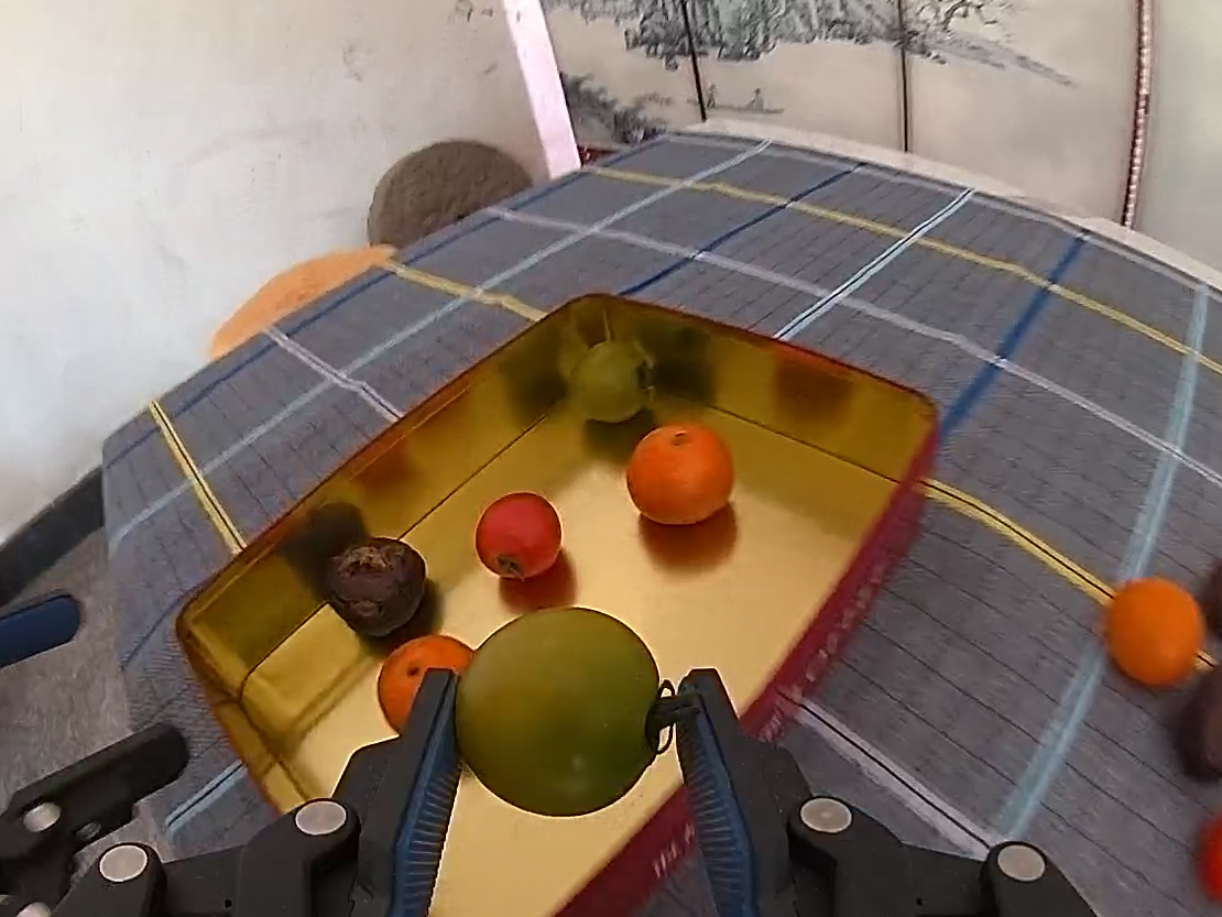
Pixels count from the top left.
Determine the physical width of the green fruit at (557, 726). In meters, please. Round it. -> 0.03 m.
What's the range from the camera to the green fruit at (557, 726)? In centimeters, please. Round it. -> 10 cm.
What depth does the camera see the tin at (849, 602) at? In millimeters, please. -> 185 mm.
